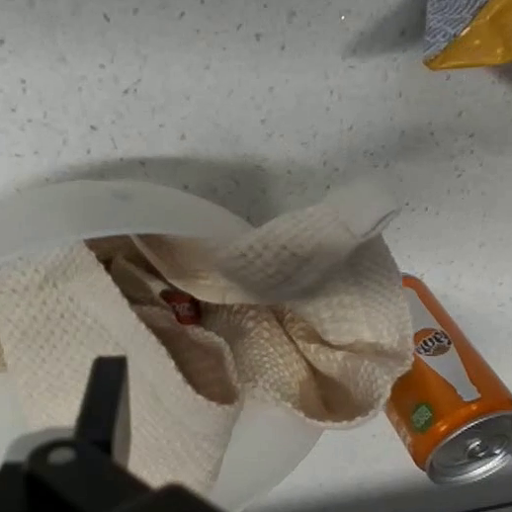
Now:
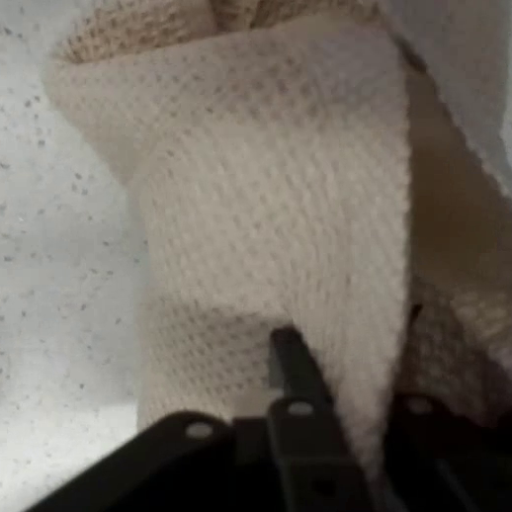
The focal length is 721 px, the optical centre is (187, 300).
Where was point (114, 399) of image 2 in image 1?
[43, 68]
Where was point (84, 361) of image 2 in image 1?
[1, 1]
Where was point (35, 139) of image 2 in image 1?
out of view
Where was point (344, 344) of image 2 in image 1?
out of view
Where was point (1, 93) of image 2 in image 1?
out of view
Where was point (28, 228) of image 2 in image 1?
out of view
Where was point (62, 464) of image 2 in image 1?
out of view
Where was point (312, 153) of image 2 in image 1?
out of view
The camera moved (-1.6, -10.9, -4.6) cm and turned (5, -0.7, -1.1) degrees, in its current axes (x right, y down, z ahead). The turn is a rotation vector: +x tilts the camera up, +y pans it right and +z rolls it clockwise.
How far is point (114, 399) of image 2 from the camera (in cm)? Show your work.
In image 1: (43, 68)
Lens distortion: small
Corrected for the turn = (43, 68) rotated by (-5, 0.7, 1.1) degrees = (59, 134)
Disparity in y = 134 - 399 = -265 px
Pixels from centre = 134 - 300 = -166 px
Depth = (focal length * move down - pixels from centre * move ahead) / disparity = (721 * (-10.9) - (-166) * (-4.6)) / (-265) = (-7858.9 - 763.6) / (-265) = -8622.5 / (-265) = 32.5 cm
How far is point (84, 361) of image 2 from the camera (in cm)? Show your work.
In image 1: (1, 1)
Lens distortion: small
Corrected for the turn = (1, 1) rotated by (-5, 0.7, 1.1) degrees = (21, 70)
Disparity in y = 70 - 361 = -291 px
Pixels from centre = 70 - 300 = -230 px
Depth = (focal length * move down - pixels from centre * move ahead) / disparity = (721 * (-10.9) - (-230) * (-4.6)) / (-291) = (-7858.9 - 1058) / (-291) = -8916.9 / (-291) = 30.6 cm
